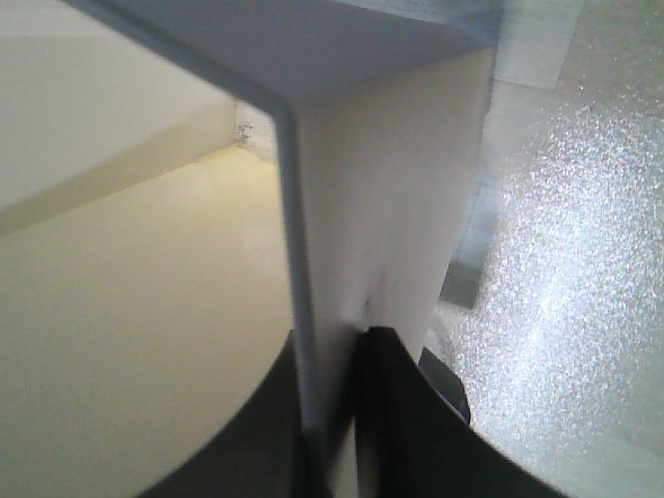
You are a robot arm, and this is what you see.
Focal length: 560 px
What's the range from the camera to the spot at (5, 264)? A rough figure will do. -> 14 inches
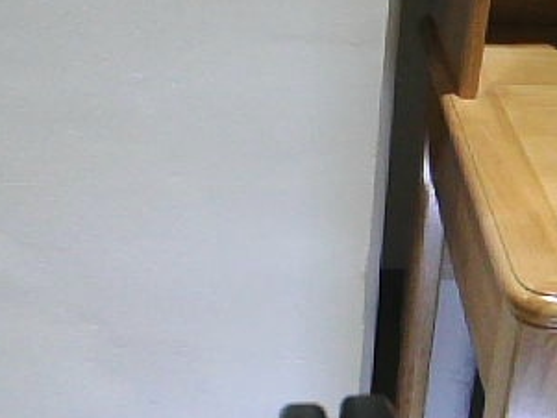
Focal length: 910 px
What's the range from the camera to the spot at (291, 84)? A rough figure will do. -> 30 inches
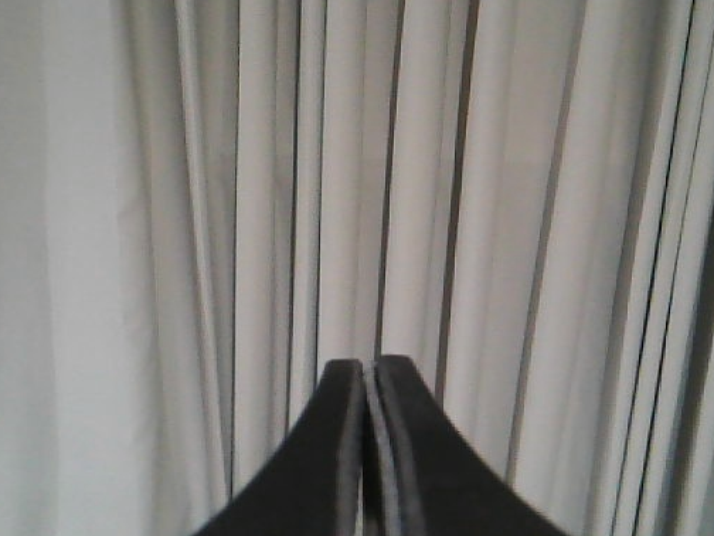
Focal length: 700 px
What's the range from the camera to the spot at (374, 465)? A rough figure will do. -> 4 inches
